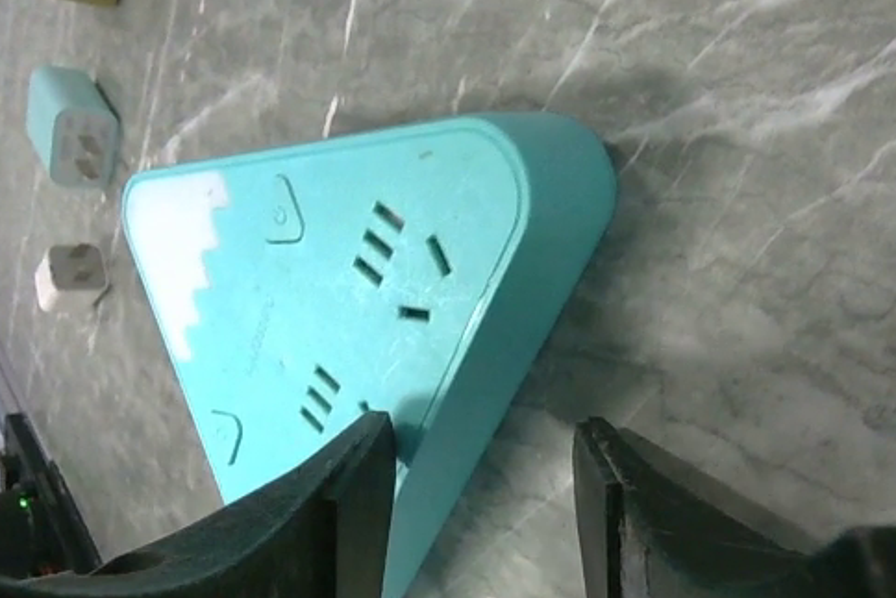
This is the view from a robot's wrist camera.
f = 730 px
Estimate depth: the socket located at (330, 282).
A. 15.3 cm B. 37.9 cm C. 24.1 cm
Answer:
A
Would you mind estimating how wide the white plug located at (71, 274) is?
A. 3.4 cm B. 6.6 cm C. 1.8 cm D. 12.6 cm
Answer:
A
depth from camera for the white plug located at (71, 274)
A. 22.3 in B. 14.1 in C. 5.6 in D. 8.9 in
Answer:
B
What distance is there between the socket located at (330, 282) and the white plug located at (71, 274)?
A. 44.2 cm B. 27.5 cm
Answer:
B
